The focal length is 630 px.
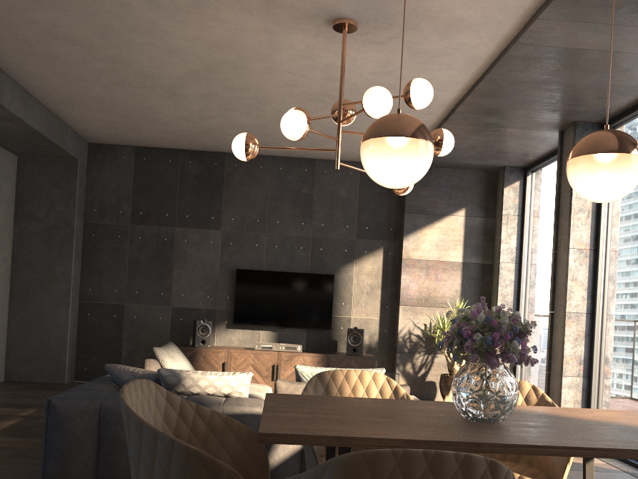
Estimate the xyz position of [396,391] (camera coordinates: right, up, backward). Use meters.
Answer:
(0.35, -0.68, -2.79)

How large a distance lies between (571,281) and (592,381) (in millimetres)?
952

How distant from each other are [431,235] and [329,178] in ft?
4.97

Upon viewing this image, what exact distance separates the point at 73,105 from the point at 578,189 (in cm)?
584

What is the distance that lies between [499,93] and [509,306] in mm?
3216

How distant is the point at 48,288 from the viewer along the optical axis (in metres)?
7.73

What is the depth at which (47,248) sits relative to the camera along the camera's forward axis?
7.78m

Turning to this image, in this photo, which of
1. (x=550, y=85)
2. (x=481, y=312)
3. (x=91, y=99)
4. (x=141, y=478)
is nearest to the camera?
(x=141, y=478)

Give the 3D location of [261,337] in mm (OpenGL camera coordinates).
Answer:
(-742, -1263, -8103)

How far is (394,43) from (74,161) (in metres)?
4.78

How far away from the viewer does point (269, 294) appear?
8.09 m

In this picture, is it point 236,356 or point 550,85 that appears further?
point 236,356

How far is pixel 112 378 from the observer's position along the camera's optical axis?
3742 mm

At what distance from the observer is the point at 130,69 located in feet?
18.3

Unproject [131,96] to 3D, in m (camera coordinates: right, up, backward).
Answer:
(-1.82, 1.38, -6.29)

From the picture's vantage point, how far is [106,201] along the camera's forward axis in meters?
8.18

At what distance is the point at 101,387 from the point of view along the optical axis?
3483 millimetres

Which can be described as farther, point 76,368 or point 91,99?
point 76,368

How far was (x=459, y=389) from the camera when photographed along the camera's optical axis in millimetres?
1993

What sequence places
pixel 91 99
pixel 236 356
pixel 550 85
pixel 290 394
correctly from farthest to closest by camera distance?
pixel 236 356, pixel 91 99, pixel 550 85, pixel 290 394

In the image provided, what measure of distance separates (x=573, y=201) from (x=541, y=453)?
478 centimetres

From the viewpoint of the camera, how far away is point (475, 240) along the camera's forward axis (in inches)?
323

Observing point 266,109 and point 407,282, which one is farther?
point 407,282
